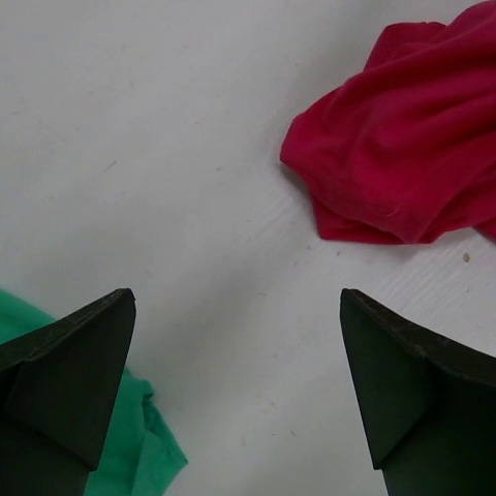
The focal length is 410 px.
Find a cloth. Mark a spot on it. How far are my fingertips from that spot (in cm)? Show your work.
Where the fingertips would meet: pixel (233, 298), depth: about 14.9 cm
Cloth: pixel (452, 134), depth: about 21.6 cm
Ahead = object depth - fingertip depth = 21.6 - 14.9 = 6.7 cm
Right of the fingertips: about 11.5 cm
Down from the fingertips: about -8.0 cm
Total distance = sqrt(ahead^2 + right^2 + down^2) = sqrt(6.7^2 + 11.5^2 + (-8.0)^2) = 15.5 cm
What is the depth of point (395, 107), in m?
0.221
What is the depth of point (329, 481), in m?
0.239
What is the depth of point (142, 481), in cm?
23.3
